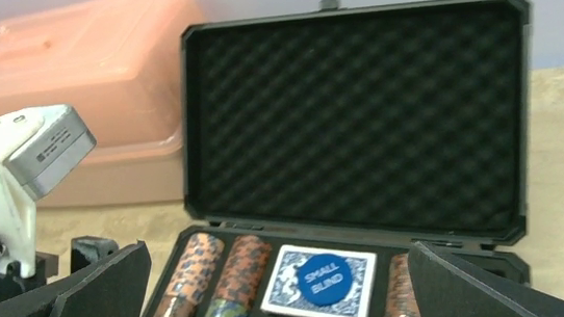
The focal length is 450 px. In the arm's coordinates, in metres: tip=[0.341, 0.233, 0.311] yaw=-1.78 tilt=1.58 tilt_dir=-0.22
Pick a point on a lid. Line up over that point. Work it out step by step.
Lid: at (358, 115)
Where the gripper would land: below the picture
Error right in the picture ≈ 0.030 m
Error up in the picture ≈ 0.257 m
Picture right, in the arm's axes = (cos(yaw), sin(yaw)) = (cos(-1.78), sin(-1.78)) = (-0.208, -0.978)
Picture up, in the arm's axes = (-sin(yaw), cos(yaw)) = (0.978, -0.208)
Move = error right × picture right + error up × picture up = 0.030 × (-0.208, -0.978) + 0.257 × (0.978, -0.208) = (0.245, -0.083) m
New position = tip + move = (0.341, 0.233) + (0.245, -0.083) = (0.586, 0.150) m
Distance to move = √(0.245² + (-0.083)²) = 0.259 m
Already lined up (within 0.02 m)? 0.259 ≥ 0.02, so no
